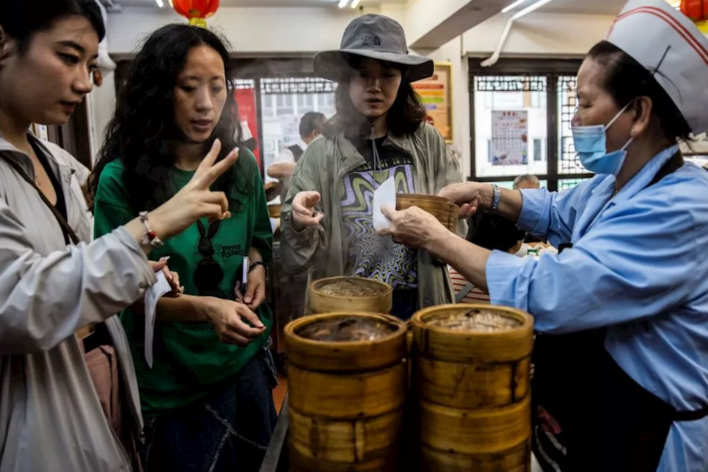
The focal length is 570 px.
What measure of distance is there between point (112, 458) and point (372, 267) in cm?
112

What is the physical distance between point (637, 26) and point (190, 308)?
1.46 meters

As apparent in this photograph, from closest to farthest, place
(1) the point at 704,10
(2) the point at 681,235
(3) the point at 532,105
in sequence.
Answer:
(2) the point at 681,235 → (1) the point at 704,10 → (3) the point at 532,105

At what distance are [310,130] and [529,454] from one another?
5.49 m

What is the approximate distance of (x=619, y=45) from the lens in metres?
1.44

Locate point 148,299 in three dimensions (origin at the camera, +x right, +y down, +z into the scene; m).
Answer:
(-0.59, 0.18, 1.66)

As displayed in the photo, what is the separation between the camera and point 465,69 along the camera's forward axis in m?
8.43

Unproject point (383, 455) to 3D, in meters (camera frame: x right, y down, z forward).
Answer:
(0.06, 0.42, 1.08)

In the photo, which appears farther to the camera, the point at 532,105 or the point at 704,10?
the point at 532,105

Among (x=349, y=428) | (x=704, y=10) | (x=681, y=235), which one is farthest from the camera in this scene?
(x=704, y=10)

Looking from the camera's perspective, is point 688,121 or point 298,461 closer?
point 298,461

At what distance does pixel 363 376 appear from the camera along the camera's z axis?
103 cm

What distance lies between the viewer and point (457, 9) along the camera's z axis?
20.3 feet

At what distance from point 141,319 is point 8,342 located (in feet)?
2.54

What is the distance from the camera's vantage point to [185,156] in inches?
76.5

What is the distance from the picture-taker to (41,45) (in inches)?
52.4

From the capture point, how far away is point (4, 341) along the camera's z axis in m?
1.12

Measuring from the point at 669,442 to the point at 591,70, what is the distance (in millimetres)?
974

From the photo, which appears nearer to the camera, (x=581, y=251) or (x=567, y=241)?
(x=581, y=251)

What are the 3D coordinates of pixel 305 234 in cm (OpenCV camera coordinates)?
(-18, -1, 209)

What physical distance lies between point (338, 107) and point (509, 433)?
178 cm

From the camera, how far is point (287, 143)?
27.9ft

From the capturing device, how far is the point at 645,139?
4.82ft
